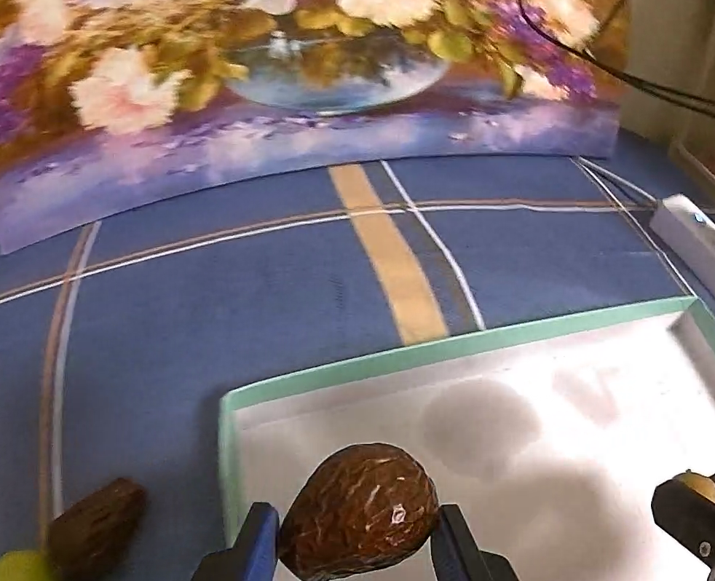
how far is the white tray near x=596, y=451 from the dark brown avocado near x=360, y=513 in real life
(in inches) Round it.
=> Looks like 6 in.
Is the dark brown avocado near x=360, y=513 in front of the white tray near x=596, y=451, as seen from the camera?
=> Yes.
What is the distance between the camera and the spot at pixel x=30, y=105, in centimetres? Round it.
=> That's 25 cm.
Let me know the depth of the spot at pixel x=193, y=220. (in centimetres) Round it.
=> About 31 cm from the camera.
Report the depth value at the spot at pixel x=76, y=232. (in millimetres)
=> It's 312 mm away.
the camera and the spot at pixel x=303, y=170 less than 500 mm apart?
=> Yes.
